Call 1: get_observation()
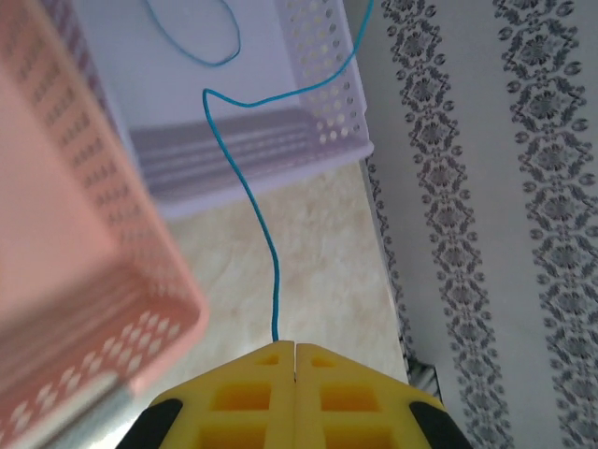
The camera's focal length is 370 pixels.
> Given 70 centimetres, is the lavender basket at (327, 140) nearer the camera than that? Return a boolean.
true
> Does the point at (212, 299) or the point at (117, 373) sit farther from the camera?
That's the point at (212, 299).
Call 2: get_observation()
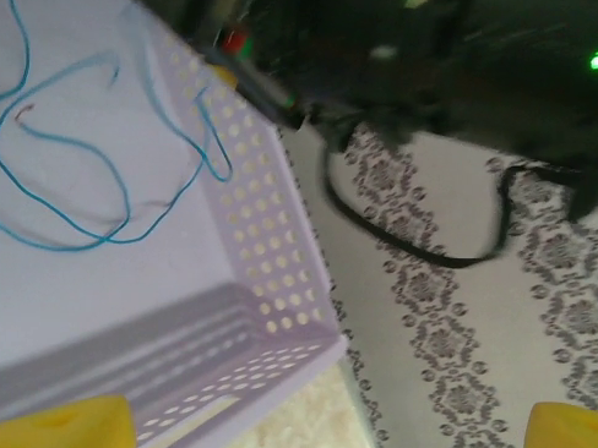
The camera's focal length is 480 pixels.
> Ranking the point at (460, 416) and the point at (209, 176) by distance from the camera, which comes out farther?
The point at (460, 416) is the farther one.
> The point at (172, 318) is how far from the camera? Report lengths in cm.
That's 33.0 centimetres.
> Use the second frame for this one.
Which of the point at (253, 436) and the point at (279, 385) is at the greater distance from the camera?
The point at (253, 436) is further.
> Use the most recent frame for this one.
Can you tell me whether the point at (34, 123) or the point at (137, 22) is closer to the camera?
That would be the point at (34, 123).
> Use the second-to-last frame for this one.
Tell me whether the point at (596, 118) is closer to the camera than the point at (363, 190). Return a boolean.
true
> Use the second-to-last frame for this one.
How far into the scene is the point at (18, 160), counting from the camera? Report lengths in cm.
The point at (18, 160) sits about 24.0 centimetres away.
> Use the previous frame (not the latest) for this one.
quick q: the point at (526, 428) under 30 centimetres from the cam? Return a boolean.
false
